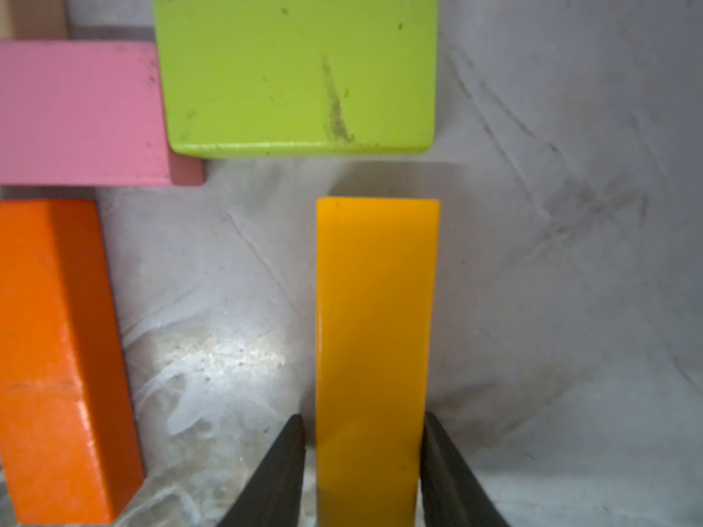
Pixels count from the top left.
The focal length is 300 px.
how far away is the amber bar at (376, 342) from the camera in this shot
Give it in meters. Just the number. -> 0.075
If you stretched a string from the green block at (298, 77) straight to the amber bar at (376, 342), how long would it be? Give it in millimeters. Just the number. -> 61
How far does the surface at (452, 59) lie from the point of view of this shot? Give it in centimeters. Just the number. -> 7.5
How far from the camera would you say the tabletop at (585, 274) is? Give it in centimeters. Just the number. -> 8.4
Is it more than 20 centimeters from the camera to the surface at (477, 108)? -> No
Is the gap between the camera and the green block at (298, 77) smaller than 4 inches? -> Yes
